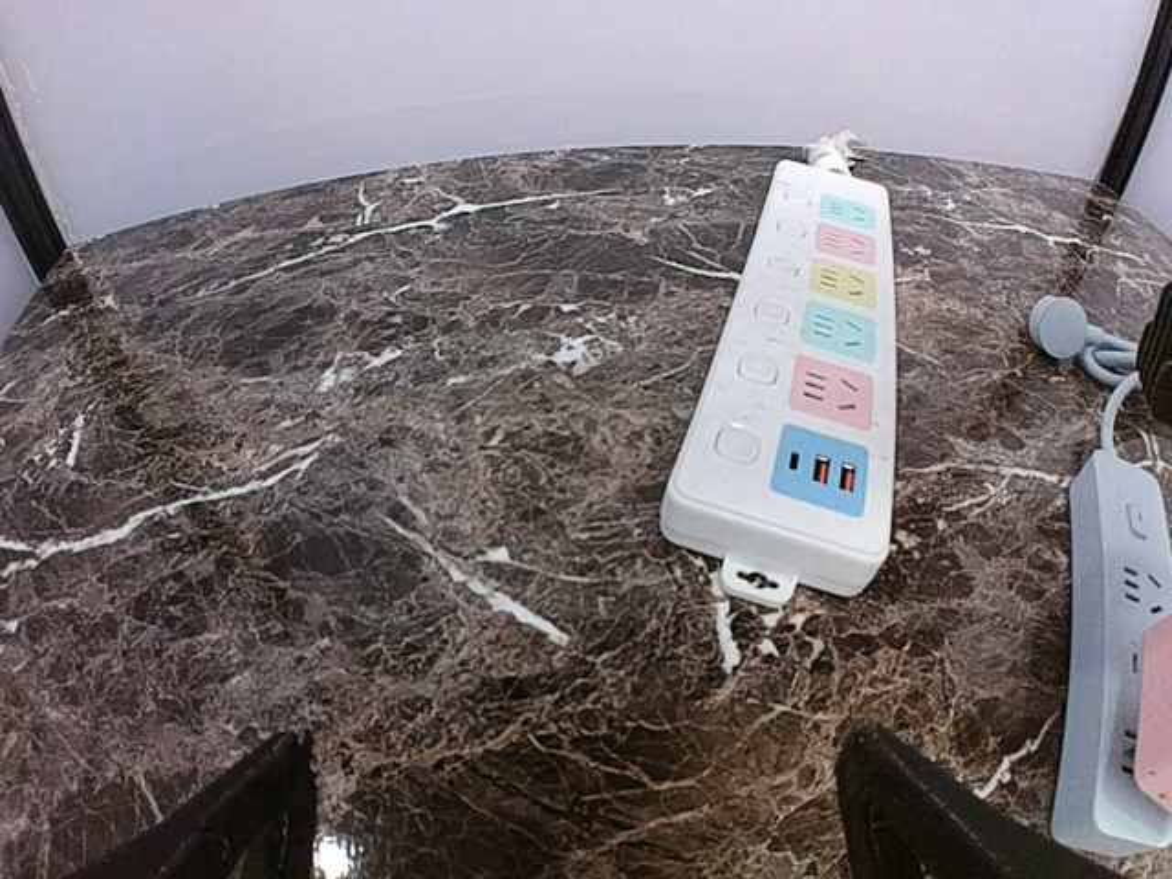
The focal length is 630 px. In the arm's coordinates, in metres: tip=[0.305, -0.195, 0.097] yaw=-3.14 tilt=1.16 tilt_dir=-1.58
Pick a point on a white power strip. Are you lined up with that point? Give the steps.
White power strip: at (782, 477)
Where the gripper would land if it went straight down: (574, 836)
Gap right in the picture ~ 0.070 m
Gap up in the picture ~ 0.108 m
Picture right, in the arm's axes = (cos(yaw), sin(yaw)) = (cos(-3.14), sin(-3.14)) = (-1.000, -0.002)
Picture up, in the arm's axes = (-sin(yaw), cos(yaw)) = (0.002, -1.000)
Move = gap right * picture right + gap up * picture up = 0.070 * (-1.000, -0.002) + 0.108 * (0.002, -1.000) = (-0.070, -0.108) m
Goal = tip + move = (0.305, -0.195) + (-0.070, -0.108) = (0.235, -0.303) m
Length of the move = sqrt((-0.070)**2 + (-0.108)**2) = 0.129 m
Lined up (within 0.02 m)? 0.129 >= 0.02, so no
